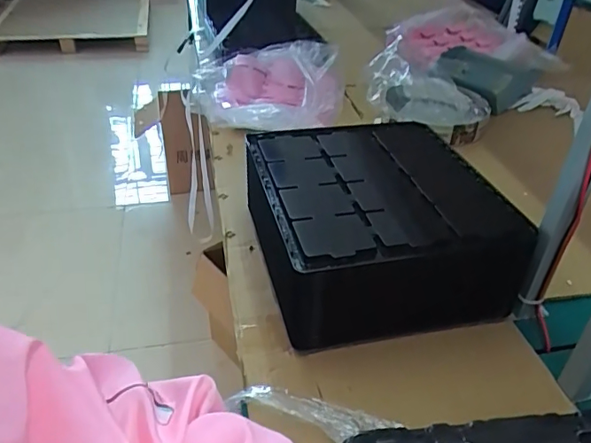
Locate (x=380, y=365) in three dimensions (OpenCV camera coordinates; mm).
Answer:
(117, 199, 704)

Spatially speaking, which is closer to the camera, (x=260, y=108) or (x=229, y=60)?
(x=260, y=108)

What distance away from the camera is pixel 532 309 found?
79.0cm

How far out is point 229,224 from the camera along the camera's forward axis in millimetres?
1024

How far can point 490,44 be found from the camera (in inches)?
70.92

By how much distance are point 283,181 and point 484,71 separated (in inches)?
36.45

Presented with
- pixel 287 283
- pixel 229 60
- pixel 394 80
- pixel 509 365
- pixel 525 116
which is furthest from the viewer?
pixel 229 60

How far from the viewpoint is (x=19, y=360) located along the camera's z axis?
0.547 ft

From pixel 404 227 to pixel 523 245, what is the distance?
167 mm

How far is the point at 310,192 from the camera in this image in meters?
0.756

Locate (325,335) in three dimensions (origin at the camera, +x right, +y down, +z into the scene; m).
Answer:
(0.040, 0.151, 0.677)

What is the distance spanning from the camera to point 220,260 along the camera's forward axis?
58.36 inches

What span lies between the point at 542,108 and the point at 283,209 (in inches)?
42.51

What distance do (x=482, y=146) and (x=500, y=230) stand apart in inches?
24.37

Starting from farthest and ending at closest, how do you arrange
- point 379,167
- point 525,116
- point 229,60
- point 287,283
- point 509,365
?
point 229,60 > point 525,116 > point 379,167 > point 509,365 > point 287,283

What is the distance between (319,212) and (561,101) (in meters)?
1.076

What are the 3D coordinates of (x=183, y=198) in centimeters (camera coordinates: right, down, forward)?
(-49.4, -10.0, 225.8)

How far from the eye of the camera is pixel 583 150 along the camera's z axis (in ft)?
2.049

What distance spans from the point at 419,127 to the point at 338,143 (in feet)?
0.596

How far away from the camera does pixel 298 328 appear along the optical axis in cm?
65.6

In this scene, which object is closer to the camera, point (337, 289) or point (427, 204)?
point (337, 289)

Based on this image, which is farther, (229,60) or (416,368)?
(229,60)

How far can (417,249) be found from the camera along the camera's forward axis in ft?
2.141
